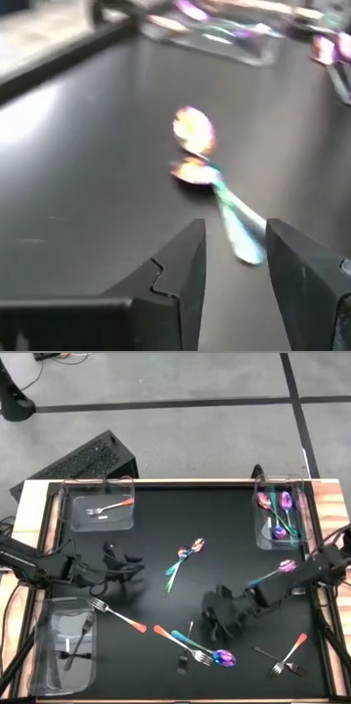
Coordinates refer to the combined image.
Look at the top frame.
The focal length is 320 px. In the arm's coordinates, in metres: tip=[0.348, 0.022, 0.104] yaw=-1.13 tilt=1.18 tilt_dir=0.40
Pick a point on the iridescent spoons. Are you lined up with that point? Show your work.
Iridescent spoons: at (197, 146)
Where the gripper would land if it went straight down: (209, 348)
Offset right in the image: about -0.012 m
Offset up in the image: about 0.174 m
Image right, in the arm's axes = (cos(yaw), sin(yaw)) = (cos(-1.13), sin(-1.13)) = (0.427, -0.904)
Image up, in the arm's axes = (-sin(yaw), cos(yaw)) = (0.904, 0.427)
Move = offset right * image right + offset up * image up = -0.012 * (0.427, -0.904) + 0.174 * (0.904, 0.427) = (0.152, 0.085) m
Goal = tip + move = (0.348, 0.022) + (0.152, 0.085) = (0.500, 0.107) m
Distance to move = sqrt(0.152^2 + 0.085^2) = 0.174 m
Lined up (within 0.02 m)? 0.174 >= 0.02, so no
